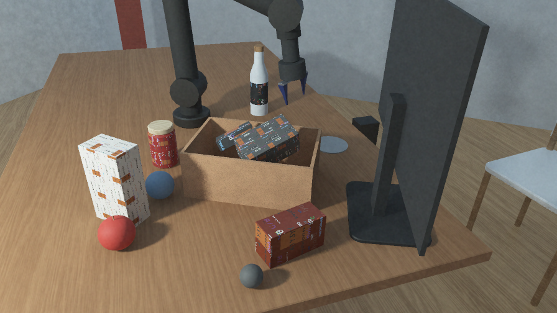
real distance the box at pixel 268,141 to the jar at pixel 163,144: 29.6 cm
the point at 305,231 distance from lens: 76.1 cm
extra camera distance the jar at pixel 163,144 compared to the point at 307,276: 26.7 cm
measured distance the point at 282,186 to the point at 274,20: 47.2 cm
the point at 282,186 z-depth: 87.8 cm
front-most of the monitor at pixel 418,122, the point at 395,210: The monitor at pixel 418,122
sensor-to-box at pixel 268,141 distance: 89.0 cm
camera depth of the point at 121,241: 75.9 cm
